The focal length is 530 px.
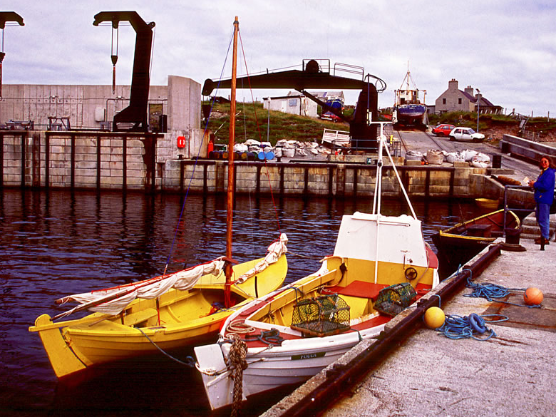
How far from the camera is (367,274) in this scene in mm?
10134

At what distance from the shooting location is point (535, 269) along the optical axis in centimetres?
1062

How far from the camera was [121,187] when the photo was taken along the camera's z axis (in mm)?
36573

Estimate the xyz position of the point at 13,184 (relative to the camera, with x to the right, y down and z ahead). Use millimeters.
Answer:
(-18501, -1693, 37449)

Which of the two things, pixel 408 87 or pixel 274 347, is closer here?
pixel 274 347

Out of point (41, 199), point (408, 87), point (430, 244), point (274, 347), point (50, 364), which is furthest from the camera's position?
point (408, 87)

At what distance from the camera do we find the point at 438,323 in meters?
6.74

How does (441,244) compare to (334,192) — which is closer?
(441,244)

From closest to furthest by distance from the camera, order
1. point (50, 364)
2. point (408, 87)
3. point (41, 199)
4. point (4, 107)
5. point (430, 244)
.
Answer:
point (50, 364) → point (430, 244) → point (41, 199) → point (4, 107) → point (408, 87)

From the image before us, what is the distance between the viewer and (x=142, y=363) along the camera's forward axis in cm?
816

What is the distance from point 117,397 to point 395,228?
563cm

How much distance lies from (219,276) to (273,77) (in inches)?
1080

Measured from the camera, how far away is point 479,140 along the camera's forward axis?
54.1 metres

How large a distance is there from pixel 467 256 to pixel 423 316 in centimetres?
860

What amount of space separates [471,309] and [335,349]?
2.45m

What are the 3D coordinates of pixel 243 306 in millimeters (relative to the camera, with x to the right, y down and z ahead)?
(-546, 1543, 8418)

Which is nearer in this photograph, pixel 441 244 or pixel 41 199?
pixel 441 244

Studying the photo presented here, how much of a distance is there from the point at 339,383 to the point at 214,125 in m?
57.0

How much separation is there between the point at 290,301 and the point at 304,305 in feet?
3.70

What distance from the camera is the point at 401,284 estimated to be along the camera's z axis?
8576 millimetres

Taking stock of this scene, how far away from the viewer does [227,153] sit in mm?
37241

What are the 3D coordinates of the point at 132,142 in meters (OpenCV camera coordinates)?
(-9.79, -4.41, 35.91)

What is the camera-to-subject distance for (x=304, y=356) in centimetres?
648
